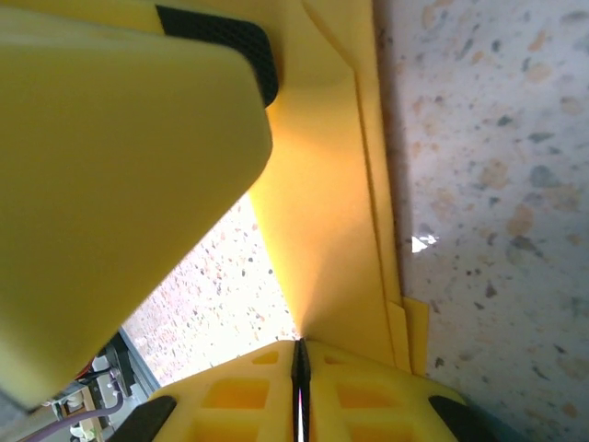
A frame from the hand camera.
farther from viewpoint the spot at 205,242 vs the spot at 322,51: spot at 205,242
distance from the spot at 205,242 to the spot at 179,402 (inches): 3.0
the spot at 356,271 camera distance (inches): 2.9
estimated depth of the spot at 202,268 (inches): 5.6
